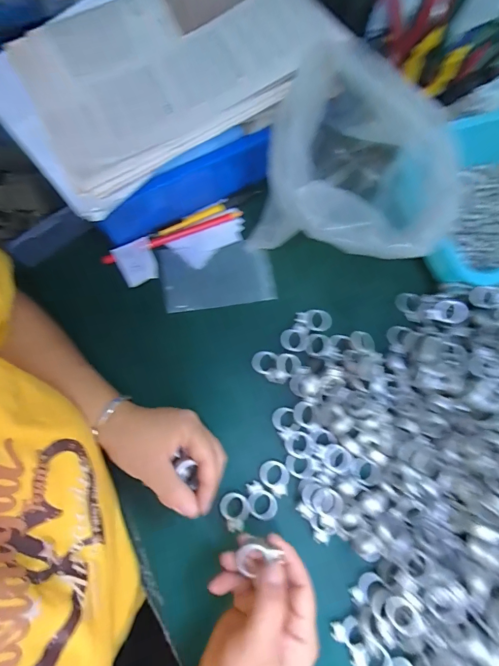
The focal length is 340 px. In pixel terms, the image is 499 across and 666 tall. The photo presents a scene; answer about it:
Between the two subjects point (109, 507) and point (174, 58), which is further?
point (174, 58)

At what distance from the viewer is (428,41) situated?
309 millimetres

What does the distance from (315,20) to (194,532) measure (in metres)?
0.534

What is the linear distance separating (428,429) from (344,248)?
205mm

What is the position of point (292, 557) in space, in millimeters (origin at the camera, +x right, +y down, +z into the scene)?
(34, 177, 267)

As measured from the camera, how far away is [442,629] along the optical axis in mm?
292

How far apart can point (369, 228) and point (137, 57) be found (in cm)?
31.9

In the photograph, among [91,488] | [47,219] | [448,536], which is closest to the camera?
[91,488]

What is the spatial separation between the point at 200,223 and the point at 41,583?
370 mm

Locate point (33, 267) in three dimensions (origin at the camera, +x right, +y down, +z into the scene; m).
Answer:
(-0.249, -0.075, 0.397)

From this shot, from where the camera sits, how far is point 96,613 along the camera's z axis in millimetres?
229

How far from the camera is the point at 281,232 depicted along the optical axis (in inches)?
15.77

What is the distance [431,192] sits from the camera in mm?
305

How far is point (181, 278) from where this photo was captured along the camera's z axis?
41.1cm

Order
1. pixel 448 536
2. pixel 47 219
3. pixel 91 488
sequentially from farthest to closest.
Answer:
pixel 47 219, pixel 448 536, pixel 91 488

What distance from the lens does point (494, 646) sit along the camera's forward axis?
28.1cm

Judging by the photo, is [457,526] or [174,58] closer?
[457,526]

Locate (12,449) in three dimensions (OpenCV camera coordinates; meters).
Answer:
(-0.145, 0.072, 0.211)

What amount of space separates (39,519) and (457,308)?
43.1cm

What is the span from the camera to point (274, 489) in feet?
1.122

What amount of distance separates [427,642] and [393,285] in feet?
1.165

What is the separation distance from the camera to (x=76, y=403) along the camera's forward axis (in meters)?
0.295
